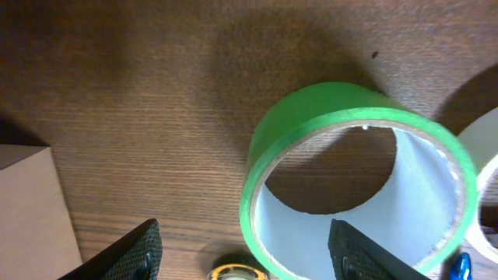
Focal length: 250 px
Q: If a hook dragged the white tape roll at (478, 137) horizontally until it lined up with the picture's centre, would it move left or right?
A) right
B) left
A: B
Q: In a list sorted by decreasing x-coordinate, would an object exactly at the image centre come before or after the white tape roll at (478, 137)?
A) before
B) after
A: B
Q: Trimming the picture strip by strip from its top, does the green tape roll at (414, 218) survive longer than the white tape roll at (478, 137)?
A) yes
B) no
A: A
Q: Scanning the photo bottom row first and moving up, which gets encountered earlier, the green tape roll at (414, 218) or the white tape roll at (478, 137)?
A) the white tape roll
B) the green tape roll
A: B
